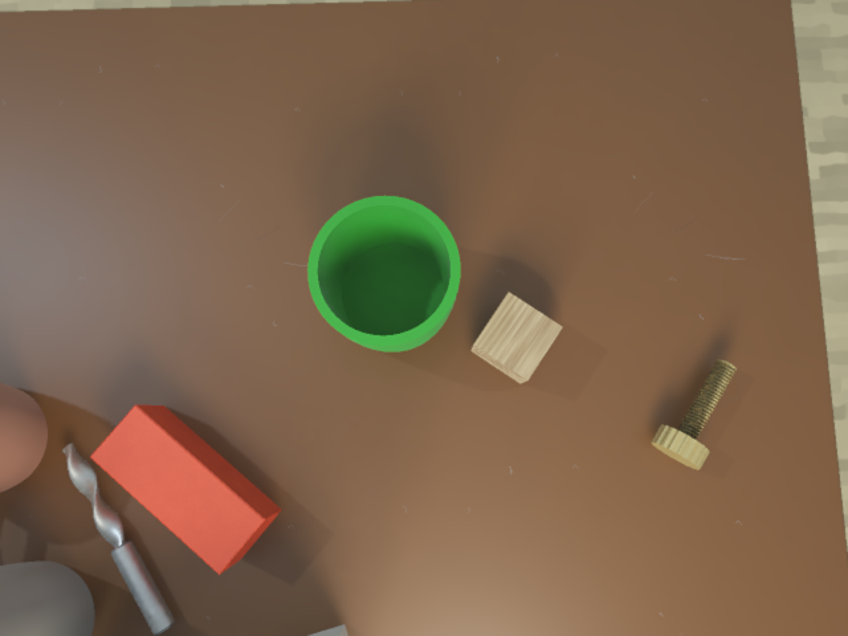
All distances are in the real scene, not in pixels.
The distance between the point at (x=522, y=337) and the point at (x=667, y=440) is 9.7 centimetres.
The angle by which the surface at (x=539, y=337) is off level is 0°.
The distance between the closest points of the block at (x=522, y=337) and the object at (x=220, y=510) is 14.4 centimetres.
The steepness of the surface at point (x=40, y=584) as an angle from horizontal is 85°.
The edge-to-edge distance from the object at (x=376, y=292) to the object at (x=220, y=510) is 10.0 centimetres.
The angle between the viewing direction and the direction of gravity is 9°.
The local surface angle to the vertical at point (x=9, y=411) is 3°.
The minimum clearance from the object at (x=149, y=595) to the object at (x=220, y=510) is 1.7 centimetres.
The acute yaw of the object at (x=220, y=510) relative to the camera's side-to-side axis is 40°.
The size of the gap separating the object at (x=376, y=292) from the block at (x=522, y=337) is 2.0 centimetres.
